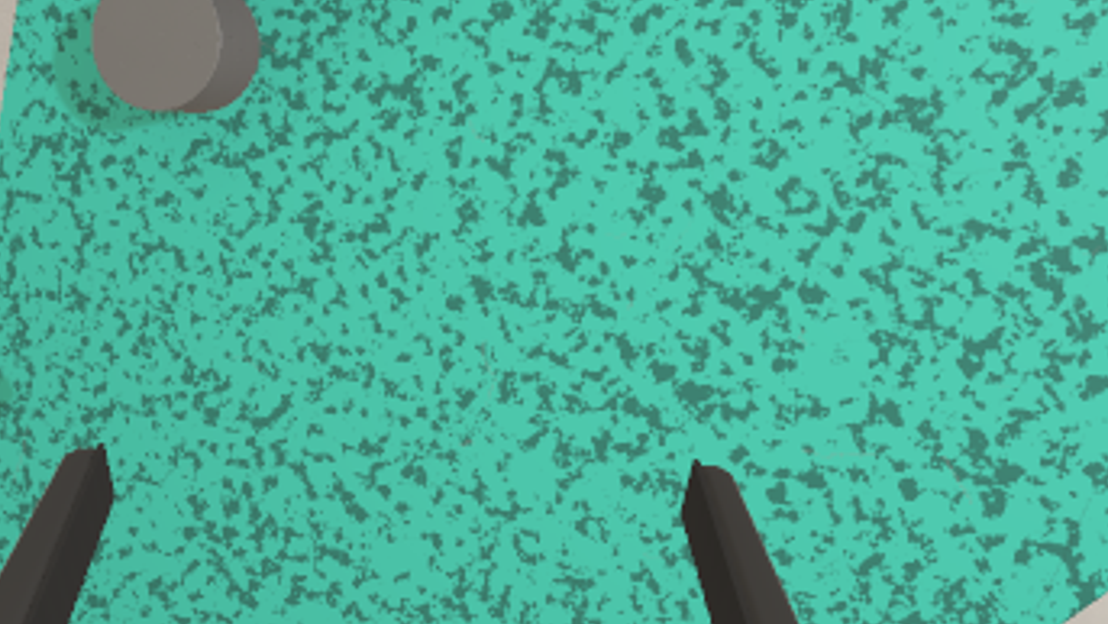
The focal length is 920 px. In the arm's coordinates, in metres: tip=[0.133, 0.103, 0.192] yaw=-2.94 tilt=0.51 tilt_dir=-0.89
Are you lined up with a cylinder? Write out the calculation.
Cylinder: at (176, 40)
Where the gripper would land: (572, 243)
Offset right in the image ≈ -0.128 m
Offset up in the image ≈ 0.063 m
Image right, in the arm's axes = (cos(yaw), sin(yaw)) = (cos(-2.94), sin(-2.94)) = (-0.980, -0.200)
Image up, in the arm's axes = (-sin(yaw), cos(yaw)) = (0.200, -0.980)
Move = offset right × image right + offset up × image up = -0.128 × (-0.980, -0.200) + 0.063 × (0.200, -0.980) = (0.138, -0.036) m
New position = tip + move = (0.133, 0.103) + (0.138, -0.036) = (0.271, 0.067) m
Length of the move = √(0.138² + (-0.036)²) = 0.143 m
Lined up (within 0.02 m)? 0.143 ≥ 0.02, so no
